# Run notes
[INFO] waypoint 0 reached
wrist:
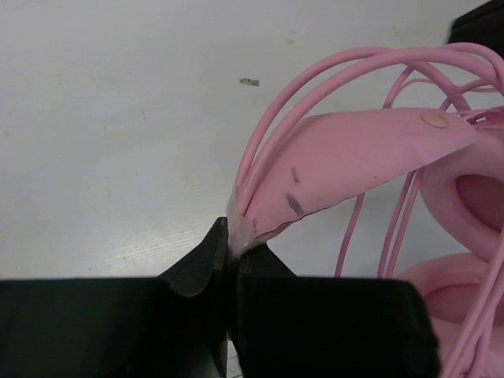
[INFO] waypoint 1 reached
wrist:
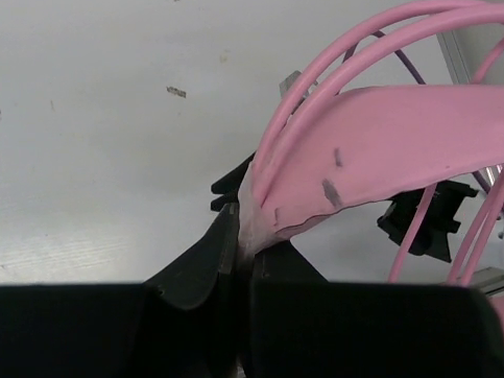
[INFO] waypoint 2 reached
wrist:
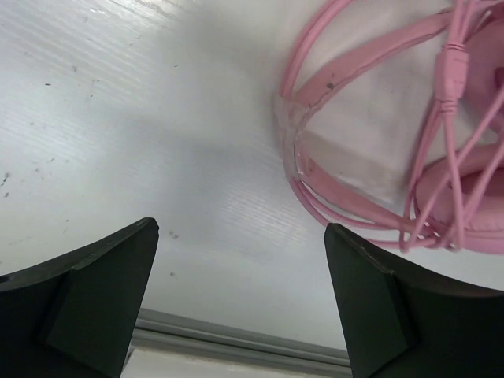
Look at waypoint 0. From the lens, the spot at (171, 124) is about forty-eight centimetres away.
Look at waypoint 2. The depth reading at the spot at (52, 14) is seventeen centimetres.
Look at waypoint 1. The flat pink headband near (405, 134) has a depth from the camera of eleven centimetres.
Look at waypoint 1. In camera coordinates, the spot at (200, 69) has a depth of sixty-five centimetres.
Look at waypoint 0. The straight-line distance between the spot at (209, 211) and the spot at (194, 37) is twenty-nine centimetres.
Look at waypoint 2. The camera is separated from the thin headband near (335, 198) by twenty-one centimetres.
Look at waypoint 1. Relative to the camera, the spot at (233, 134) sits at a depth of sixty-four centimetres.
